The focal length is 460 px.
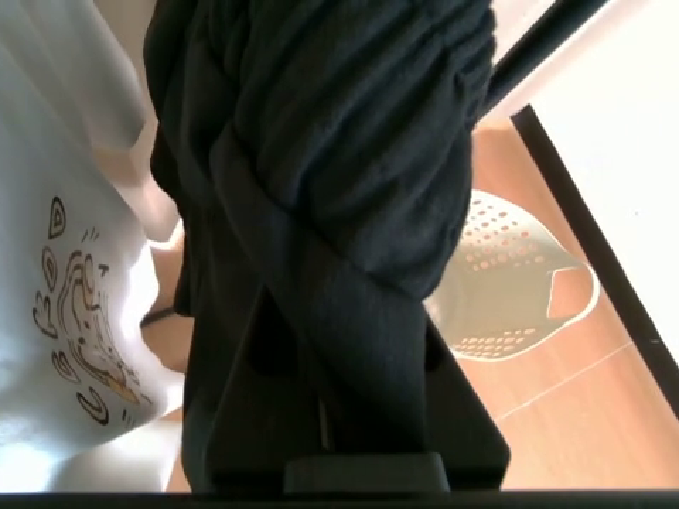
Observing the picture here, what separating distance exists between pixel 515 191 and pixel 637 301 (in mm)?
442

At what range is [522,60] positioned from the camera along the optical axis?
0.288 meters

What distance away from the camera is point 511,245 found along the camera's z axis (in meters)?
1.136

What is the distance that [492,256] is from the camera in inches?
46.38

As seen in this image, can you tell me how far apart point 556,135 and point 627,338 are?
65.3 cm

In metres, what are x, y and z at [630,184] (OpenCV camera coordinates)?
(0.741, -0.180, 1.262)

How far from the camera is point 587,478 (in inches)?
51.55

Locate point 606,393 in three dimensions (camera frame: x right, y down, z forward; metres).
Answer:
(0.761, 0.400, 1.406)

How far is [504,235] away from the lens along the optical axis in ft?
3.729

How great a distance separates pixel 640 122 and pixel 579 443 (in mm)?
860

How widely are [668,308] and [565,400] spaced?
35.8 cm

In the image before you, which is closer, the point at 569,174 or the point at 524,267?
the point at 524,267

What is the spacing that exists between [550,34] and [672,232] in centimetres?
115.6

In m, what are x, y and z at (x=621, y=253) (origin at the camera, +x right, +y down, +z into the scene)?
(0.760, -0.002, 1.331)

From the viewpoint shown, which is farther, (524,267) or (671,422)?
(671,422)

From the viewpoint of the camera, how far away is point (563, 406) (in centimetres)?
136.8

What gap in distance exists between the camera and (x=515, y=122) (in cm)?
153.9

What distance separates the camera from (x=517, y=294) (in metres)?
1.123

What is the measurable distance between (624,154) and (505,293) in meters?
0.495

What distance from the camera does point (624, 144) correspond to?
4.115 feet
